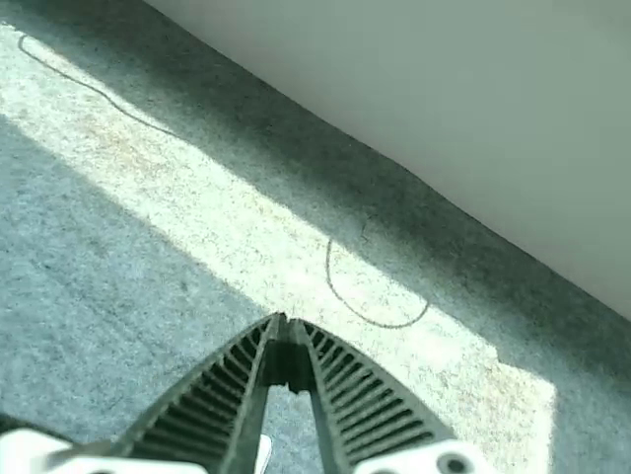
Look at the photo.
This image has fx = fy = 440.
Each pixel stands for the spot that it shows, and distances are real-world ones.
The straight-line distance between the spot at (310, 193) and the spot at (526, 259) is 22 centimeters.
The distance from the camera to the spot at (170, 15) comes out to 43 centimeters.
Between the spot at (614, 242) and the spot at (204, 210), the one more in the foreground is the spot at (204, 210).
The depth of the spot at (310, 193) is 38 centimeters.
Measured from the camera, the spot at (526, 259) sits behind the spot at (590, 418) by 8 centimeters.
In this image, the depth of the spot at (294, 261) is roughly 33 centimeters.
